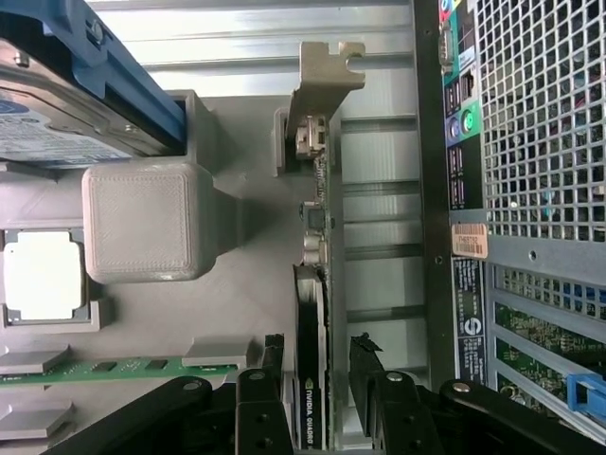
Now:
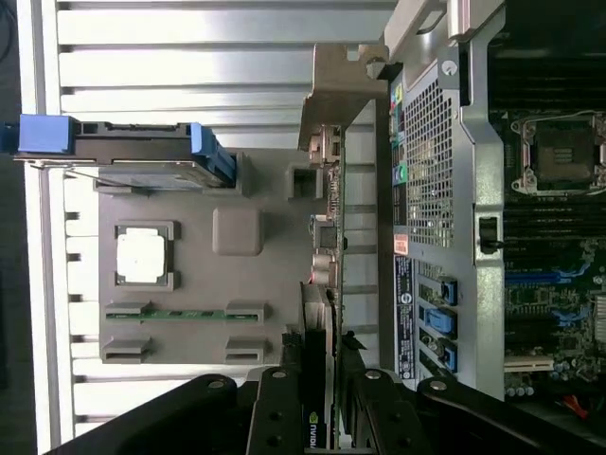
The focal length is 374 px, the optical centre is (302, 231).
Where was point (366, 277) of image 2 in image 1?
[406, 293]
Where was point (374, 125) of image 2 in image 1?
[414, 55]
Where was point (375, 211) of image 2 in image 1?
[418, 191]
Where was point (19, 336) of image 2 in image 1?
out of view
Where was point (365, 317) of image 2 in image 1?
[405, 354]
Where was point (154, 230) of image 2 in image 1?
[65, 234]
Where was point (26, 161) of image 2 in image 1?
out of view
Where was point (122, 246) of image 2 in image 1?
[11, 263]
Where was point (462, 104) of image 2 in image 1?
out of view
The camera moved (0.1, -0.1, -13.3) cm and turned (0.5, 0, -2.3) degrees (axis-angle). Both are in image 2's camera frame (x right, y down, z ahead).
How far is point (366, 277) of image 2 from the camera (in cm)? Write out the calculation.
Match in image 1: (406, 293)
Lens distortion: small
Corrected for the turn = (406, 293) rotated by (-0.5, 0, 2.3) degrees = (404, 300)
Disparity in x = 404 - 366 = 38 px
Pixels from centre = 404 - 302 = 102 px
Depth = (focal length * move right - pixels from centre * move ahead) / disparity = (374 * 0.1 - 102 * (-13.3)) / 38 = (37.4 - (-1356.6)) / 38 = 1394 / 38 = 36.7 cm
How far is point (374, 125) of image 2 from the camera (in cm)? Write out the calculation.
Match in image 1: (414, 55)
Lens distortion: small
Corrected for the turn = (414, 55) rotated by (-0.5, 0, 2.3) degrees = (420, 64)
Disparity in y = 64 - 125 = -61 px
Pixels from centre = 64 - 231 = -167 px
Depth = (focal length * move down - pixels from centre * move ahead) / disparity = (374 * (-0.1) - (-167) * (-13.3)) / (-61) = (-37.4 - 2221.1) / (-61) = -2258.5 / (-61) = 37.0 cm
